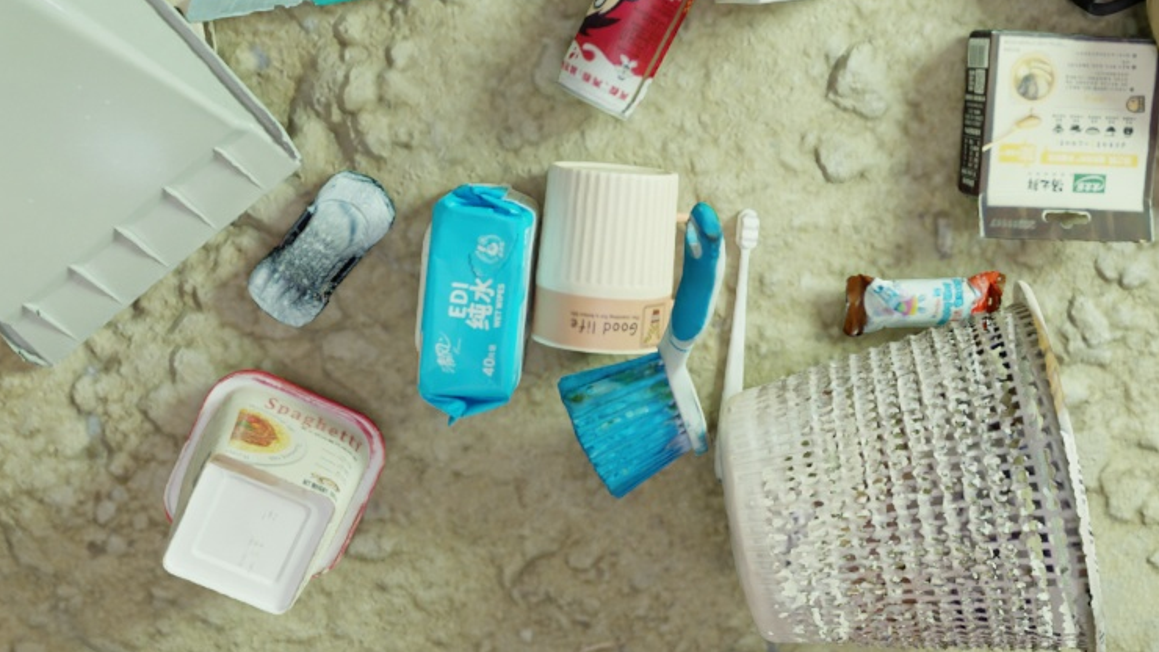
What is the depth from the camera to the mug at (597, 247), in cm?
87.2
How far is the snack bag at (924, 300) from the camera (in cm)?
91.6
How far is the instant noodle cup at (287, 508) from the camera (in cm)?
84.8
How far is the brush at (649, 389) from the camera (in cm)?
78.4
